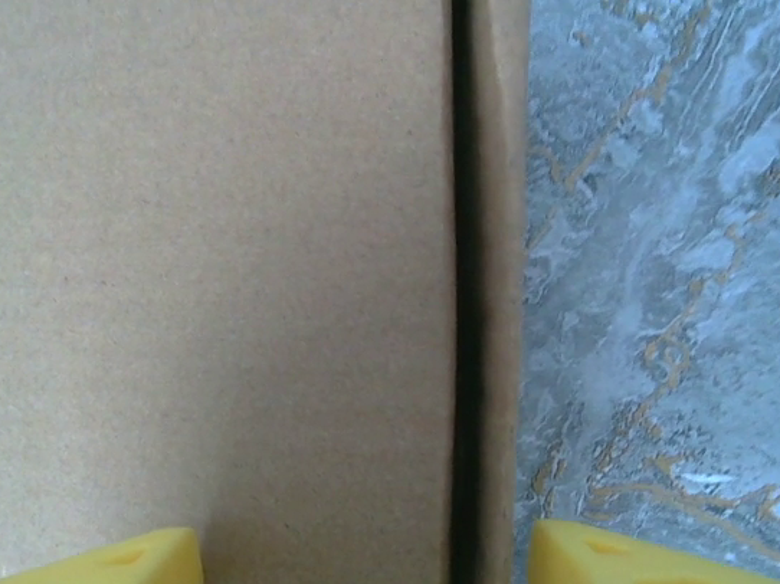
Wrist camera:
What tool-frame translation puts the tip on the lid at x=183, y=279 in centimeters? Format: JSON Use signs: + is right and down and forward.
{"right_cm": -3.1, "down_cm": -3.9, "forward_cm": 2.3}
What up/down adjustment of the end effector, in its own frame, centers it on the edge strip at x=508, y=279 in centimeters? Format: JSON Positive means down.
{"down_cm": -4.1}
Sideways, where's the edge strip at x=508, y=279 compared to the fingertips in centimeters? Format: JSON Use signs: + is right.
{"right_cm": 2.4}
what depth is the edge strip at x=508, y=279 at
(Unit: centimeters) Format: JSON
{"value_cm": 9.2}
